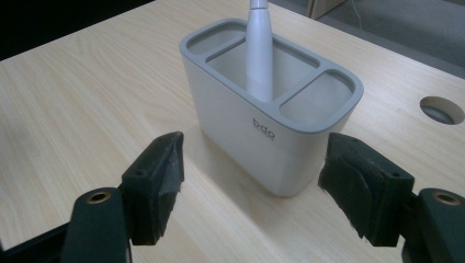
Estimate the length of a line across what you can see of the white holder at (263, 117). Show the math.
True span ≈ 12.7 cm
Edge pixels: (218, 144), (301, 46)
Span in the image = √((301 - 218)² + (144 - 46)²) = 128 px
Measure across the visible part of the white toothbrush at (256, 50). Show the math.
True span ≈ 2.2 cm
Edge pixels: (246, 50), (272, 50)
Span in the image = 272 - 246 = 26 px
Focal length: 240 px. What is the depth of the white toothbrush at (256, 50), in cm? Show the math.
Depth = focal length · true span / span in the image = 240 · 2.2 / 26 = 20.3 cm
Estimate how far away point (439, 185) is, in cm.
24.1
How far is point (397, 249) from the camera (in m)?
0.207
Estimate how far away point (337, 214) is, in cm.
22.6
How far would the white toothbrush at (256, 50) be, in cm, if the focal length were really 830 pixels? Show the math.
Depth = focal length · true span / span in the image = 830 · 2.2 / 26 = 70.2 cm
